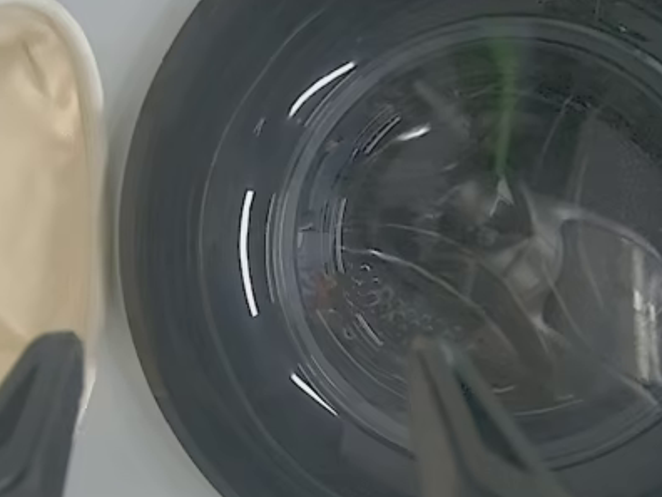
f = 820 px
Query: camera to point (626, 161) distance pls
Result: I'd say 528 millimetres.
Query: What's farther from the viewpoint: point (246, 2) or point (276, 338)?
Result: The more distant is point (276, 338).
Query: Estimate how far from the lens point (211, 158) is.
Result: It's 511 millimetres away.
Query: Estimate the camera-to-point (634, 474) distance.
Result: 525 millimetres from the camera.
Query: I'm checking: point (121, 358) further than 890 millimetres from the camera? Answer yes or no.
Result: no
